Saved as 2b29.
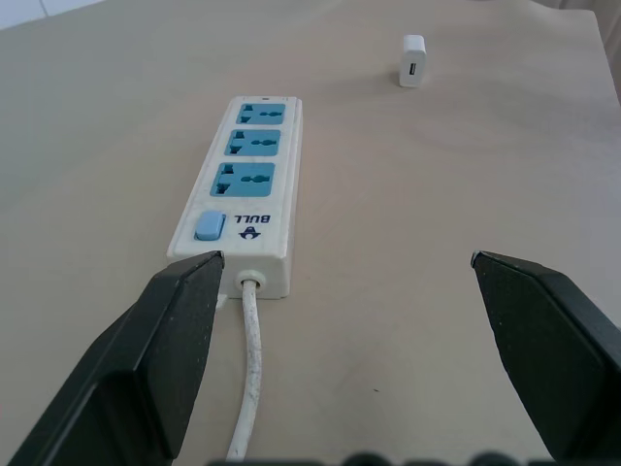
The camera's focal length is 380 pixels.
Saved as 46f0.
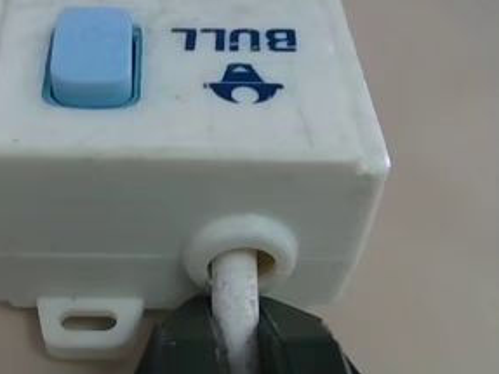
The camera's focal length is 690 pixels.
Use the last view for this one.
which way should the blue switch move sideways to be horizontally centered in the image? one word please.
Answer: right
